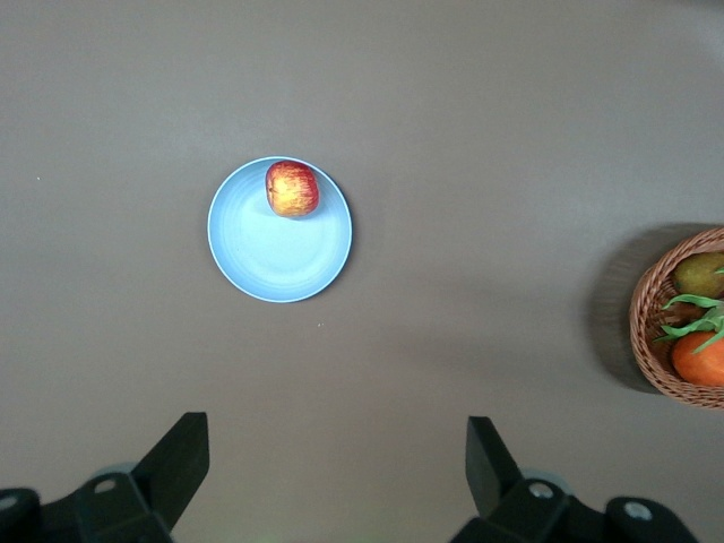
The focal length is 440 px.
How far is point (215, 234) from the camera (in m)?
0.608
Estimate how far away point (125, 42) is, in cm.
59.5
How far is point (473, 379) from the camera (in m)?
0.649
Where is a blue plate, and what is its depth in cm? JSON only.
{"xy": [266, 255], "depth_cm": 62.5}
